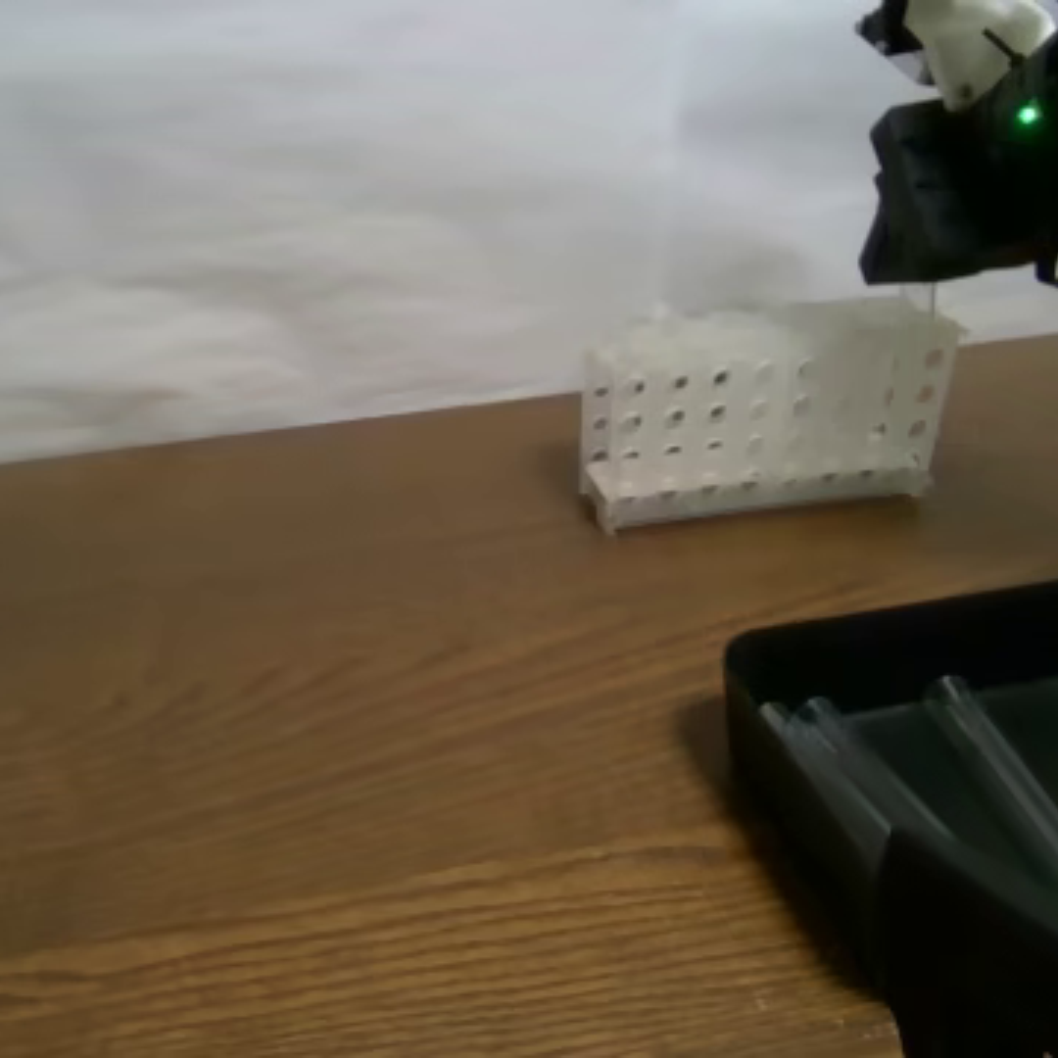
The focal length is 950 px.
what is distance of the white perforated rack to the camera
47.5 cm
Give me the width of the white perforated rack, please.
9.9 cm
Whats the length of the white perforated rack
18.9 cm
